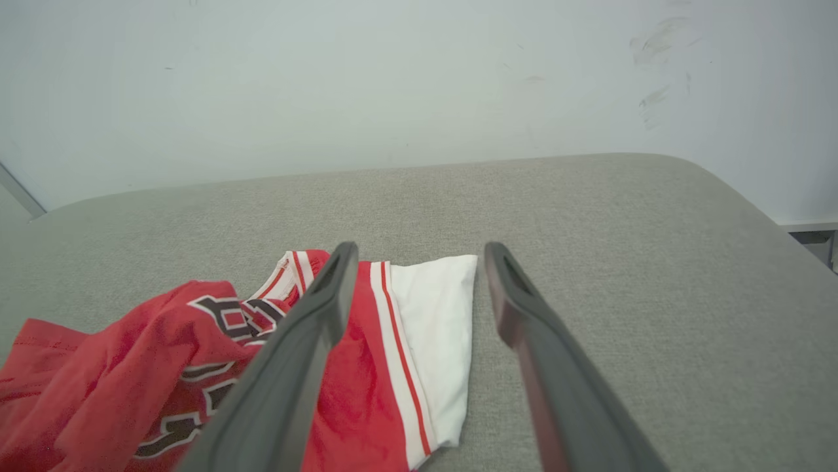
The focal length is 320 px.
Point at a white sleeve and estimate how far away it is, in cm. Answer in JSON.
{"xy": [432, 284], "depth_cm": 25.9}
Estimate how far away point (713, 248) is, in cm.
27.8
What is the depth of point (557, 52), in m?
0.500
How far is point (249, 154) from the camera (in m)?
0.652
